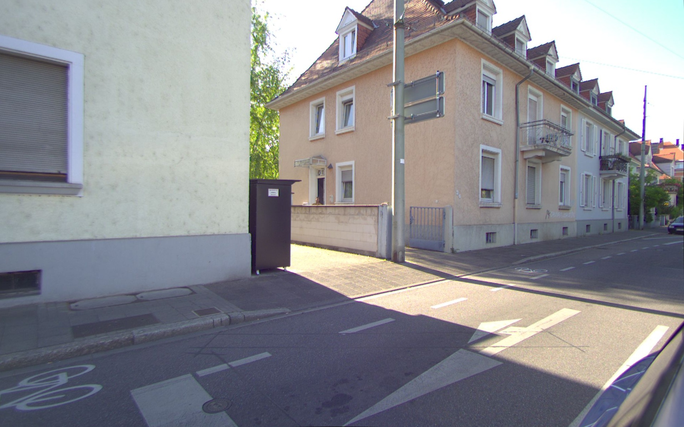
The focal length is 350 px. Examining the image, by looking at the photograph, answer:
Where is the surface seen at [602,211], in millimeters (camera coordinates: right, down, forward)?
(17609, 133, 23450)

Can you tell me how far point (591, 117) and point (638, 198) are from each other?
14871 mm

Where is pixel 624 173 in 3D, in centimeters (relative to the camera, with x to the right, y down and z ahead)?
(1989, -237, 2447)

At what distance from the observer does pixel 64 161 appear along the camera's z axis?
5.42 metres

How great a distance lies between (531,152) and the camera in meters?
15.5

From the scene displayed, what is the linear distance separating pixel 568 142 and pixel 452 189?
10929 millimetres

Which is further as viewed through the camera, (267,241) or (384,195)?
(384,195)

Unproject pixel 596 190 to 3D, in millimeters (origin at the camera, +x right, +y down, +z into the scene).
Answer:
(16439, -1136, 22404)

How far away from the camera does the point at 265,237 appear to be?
295 inches

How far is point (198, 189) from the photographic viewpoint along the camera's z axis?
259 inches

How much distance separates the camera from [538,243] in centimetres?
1482

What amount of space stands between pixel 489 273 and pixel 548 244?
8.13m

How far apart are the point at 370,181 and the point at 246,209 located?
873 centimetres

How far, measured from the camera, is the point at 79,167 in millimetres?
5411

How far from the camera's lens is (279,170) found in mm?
20960

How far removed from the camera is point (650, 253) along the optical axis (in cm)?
1318

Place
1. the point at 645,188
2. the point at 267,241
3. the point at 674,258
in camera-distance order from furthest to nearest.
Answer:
1. the point at 645,188
2. the point at 674,258
3. the point at 267,241

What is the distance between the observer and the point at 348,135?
16260mm

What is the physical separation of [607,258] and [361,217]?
8.42 meters

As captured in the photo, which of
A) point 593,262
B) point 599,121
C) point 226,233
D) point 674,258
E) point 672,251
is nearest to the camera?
point 226,233

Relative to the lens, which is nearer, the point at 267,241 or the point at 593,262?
the point at 267,241

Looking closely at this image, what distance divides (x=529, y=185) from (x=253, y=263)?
14044 millimetres

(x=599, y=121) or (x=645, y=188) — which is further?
(x=645, y=188)
